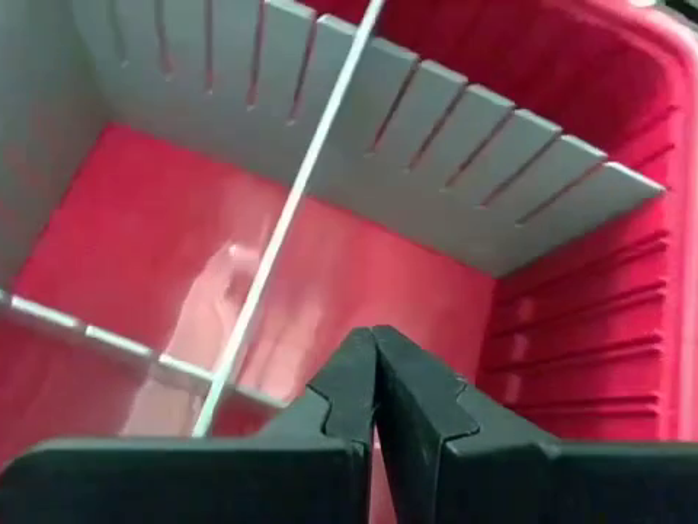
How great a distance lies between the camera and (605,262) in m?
0.30

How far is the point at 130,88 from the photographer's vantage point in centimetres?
34.9

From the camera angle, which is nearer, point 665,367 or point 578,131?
point 665,367

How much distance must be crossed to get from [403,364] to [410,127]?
24.1 centimetres

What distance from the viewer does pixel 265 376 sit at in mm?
365

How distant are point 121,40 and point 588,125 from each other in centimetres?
31.7

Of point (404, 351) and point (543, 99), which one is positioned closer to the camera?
point (404, 351)

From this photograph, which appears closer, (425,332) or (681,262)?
(681,262)

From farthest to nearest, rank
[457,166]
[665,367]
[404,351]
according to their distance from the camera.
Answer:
1. [457,166]
2. [665,367]
3. [404,351]

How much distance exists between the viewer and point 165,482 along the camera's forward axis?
0.112ft

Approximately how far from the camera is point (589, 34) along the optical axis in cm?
27.6

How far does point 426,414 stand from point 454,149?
0.26 meters

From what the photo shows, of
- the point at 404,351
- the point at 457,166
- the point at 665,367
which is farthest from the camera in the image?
the point at 457,166

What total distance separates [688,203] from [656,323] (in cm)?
6.6

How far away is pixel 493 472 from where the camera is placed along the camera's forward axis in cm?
4.6

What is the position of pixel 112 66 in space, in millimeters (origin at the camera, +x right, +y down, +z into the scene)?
(-169, -140, 330)

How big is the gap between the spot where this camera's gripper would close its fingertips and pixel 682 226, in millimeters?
220

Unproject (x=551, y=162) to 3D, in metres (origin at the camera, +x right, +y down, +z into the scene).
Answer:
(0.122, -0.060, 0.287)

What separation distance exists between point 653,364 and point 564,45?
7.39 inches

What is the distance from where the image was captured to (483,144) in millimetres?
291

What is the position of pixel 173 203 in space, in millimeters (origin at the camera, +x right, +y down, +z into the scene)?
(-148, -49, 390)

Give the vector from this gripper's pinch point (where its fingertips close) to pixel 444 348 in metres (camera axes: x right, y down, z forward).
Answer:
(0.074, 0.053, 0.290)

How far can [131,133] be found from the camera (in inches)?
15.70

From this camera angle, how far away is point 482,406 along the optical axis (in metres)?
0.07

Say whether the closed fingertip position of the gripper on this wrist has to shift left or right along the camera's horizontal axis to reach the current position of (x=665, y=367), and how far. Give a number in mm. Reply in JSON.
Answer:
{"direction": "right", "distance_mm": 144}

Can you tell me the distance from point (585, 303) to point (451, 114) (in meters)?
0.14

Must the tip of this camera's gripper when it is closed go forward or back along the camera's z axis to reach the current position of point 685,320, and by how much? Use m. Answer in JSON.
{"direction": "forward", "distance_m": 0.117}
